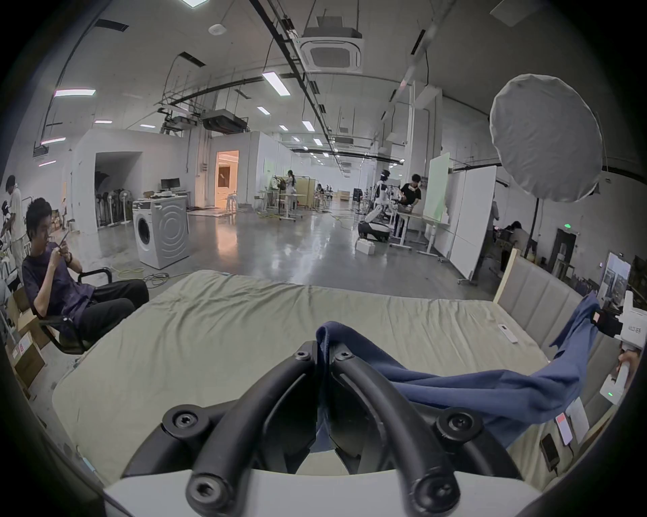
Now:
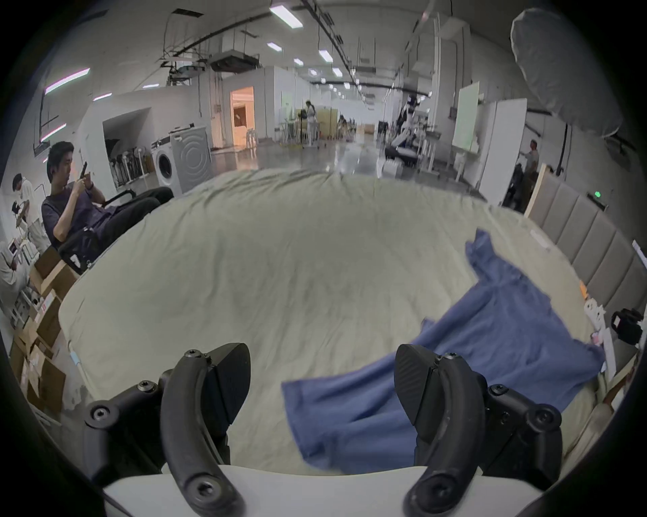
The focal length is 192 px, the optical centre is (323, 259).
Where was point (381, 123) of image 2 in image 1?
[356, 190]
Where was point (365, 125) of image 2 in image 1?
[341, 192]
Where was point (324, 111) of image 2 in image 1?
[302, 181]
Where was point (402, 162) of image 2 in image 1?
[375, 239]
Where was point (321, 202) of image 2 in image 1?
[287, 344]
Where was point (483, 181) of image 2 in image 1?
[454, 251]
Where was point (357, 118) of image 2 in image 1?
[333, 185]
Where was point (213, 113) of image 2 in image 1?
[198, 171]
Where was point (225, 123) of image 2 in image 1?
[209, 183]
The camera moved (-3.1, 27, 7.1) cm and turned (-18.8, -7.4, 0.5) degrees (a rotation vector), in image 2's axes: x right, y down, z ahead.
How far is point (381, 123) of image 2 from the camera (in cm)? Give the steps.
Same point in image 1: (356, 190)
Lens distortion: too large to triangulate
Depth by eye ≈ 531.3 cm
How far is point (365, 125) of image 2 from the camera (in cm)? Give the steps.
Same point in image 1: (341, 192)
Lens distortion: too large to triangulate
Depth by eye ≈ 551.8 cm
